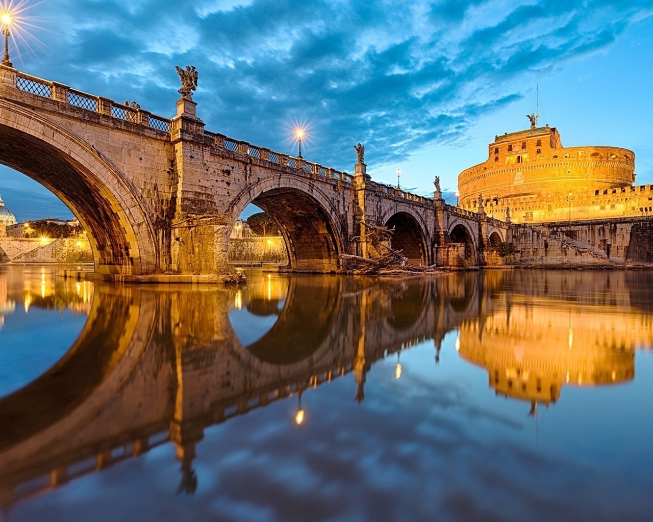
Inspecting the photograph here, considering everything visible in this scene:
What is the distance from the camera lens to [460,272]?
26.7 metres

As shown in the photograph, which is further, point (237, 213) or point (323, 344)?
point (237, 213)

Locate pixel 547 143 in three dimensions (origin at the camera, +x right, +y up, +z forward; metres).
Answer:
(38.21, 20.32, 64.12)

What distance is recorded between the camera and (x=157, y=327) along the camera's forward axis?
17.6 ft

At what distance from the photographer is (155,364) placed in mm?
3598

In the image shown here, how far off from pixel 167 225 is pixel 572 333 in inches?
524

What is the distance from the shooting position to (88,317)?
21.0ft

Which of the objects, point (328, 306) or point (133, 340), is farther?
point (328, 306)

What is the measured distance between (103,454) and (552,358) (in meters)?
4.07

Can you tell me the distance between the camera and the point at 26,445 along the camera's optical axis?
2.07 metres

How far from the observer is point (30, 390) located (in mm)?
2934

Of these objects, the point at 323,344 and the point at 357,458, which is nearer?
the point at 357,458

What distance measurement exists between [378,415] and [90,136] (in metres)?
13.5

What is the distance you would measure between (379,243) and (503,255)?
2567cm

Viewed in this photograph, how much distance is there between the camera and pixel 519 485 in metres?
1.73

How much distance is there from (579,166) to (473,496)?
2933 inches

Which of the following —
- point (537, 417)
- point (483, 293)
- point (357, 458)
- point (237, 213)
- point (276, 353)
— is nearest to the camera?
point (357, 458)

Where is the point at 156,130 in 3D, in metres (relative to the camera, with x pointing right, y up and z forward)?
(-6.38, 4.90, 13.91)

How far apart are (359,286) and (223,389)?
10438mm

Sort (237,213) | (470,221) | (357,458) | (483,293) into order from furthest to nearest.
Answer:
1. (470,221)
2. (237,213)
3. (483,293)
4. (357,458)

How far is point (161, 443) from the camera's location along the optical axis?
2.12m

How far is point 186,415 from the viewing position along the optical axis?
248 cm

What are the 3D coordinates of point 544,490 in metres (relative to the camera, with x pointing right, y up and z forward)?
(0.99, -1.05, 1.69)
